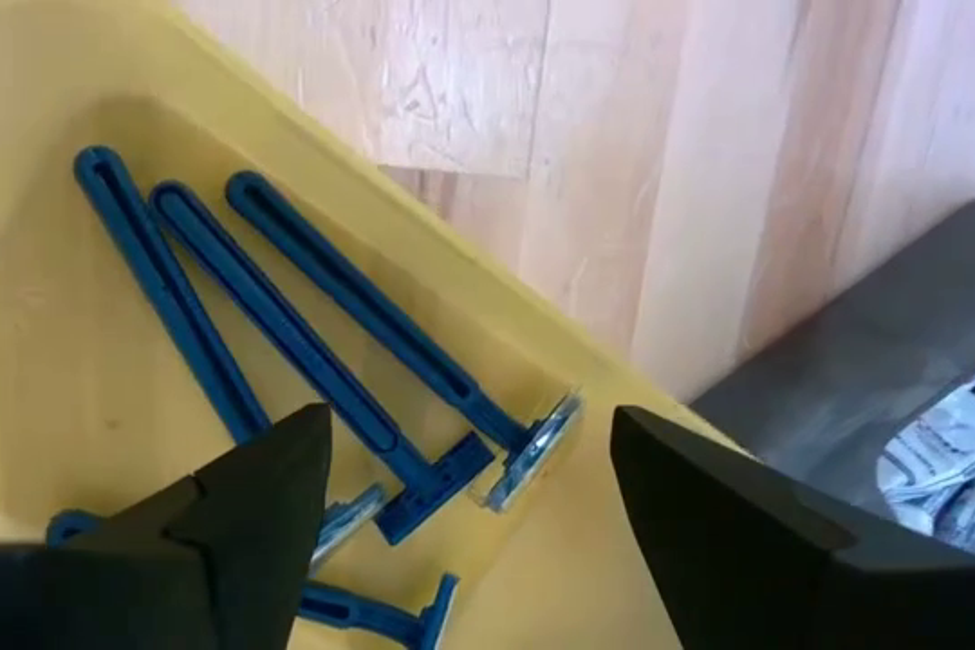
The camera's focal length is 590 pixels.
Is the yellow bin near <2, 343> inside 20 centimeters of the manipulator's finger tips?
yes
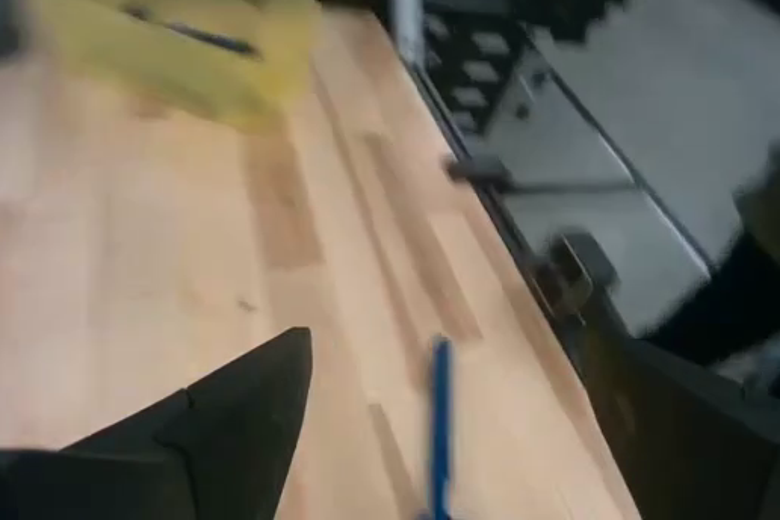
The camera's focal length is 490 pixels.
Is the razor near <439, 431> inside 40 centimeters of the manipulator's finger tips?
yes
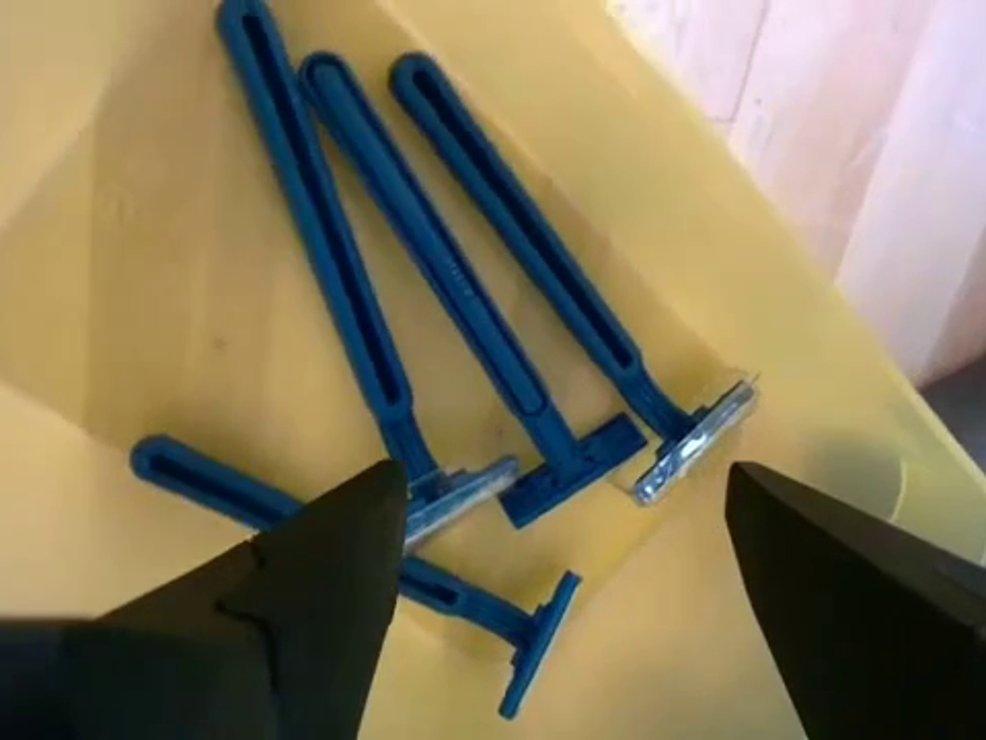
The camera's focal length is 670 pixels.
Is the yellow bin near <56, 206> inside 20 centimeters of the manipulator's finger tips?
yes
